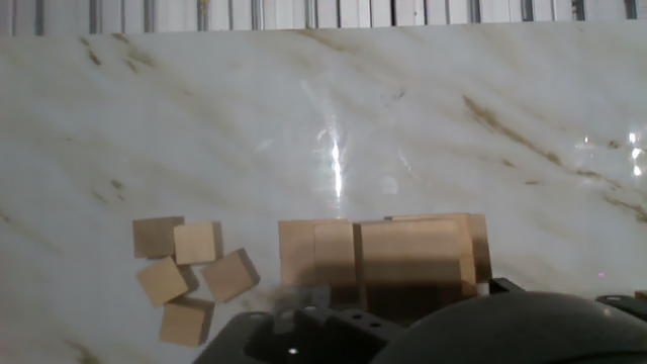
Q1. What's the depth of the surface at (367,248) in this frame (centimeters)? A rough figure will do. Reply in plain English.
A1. 23cm.

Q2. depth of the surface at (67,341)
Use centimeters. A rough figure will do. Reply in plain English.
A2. Approximately 36cm.

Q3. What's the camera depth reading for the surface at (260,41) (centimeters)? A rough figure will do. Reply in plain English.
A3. The surface at (260,41) sits about 38cm away.

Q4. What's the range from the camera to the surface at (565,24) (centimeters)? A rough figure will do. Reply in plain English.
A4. The depth is 39cm.

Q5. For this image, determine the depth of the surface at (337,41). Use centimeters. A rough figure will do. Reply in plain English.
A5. 38cm or so.

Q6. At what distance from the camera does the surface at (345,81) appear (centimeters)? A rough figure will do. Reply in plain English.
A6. Somewhere near 38cm.

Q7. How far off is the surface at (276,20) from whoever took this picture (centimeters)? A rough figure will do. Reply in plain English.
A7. It's roughly 39cm from the lens.

